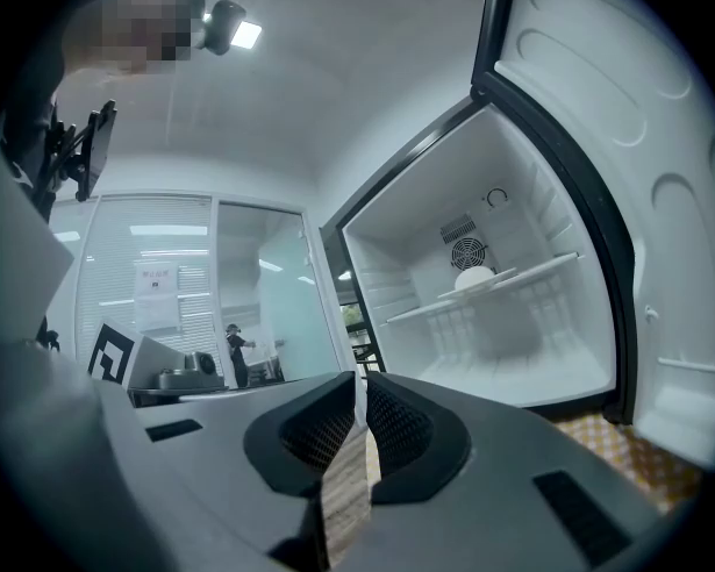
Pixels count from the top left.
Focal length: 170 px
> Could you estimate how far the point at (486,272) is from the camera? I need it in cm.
Somewhere near 26.8 cm.
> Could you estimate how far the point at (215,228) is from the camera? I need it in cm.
Somewhere near 120.7 cm.
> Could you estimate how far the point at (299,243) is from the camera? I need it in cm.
Somewhere near 184.3 cm.
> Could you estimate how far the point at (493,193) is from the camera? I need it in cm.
Somewhere near 31.9 cm.
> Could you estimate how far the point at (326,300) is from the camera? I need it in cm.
Somewhere near 170.3 cm.
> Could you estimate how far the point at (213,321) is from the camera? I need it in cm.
Somewhere near 103.3 cm.
